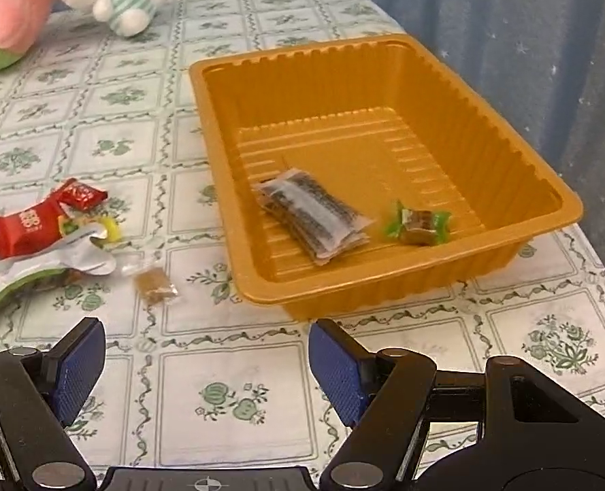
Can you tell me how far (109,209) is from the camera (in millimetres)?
383

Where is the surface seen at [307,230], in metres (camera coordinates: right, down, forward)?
(0.004, -0.010, 0.340)

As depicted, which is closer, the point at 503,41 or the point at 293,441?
the point at 293,441

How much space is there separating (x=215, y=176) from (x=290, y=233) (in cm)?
7.6

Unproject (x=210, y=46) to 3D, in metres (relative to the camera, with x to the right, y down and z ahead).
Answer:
(-0.106, -0.242, 0.579)

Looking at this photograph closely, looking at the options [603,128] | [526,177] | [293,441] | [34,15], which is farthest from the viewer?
[603,128]

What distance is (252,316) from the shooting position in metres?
0.313

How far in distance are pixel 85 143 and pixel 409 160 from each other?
0.298 m

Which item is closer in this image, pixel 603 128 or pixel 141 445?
pixel 141 445

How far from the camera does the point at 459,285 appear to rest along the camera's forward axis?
0.326 meters

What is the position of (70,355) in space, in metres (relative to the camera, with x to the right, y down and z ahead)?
(-0.046, 0.023, 0.094)

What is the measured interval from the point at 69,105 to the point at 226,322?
33.4cm

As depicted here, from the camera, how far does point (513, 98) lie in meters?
0.935

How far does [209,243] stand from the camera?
35.7 centimetres

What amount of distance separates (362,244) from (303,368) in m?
0.103

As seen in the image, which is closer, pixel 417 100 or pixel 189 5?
pixel 417 100

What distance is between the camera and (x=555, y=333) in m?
0.297

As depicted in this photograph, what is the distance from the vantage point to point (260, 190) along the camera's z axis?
367 mm

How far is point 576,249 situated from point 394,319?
0.522ft

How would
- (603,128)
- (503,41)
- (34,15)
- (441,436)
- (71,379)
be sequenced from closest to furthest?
(71,379) < (441,436) < (34,15) < (503,41) < (603,128)

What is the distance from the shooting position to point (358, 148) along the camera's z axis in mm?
433

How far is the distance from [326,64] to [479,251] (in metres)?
0.259

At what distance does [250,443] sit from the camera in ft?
0.837
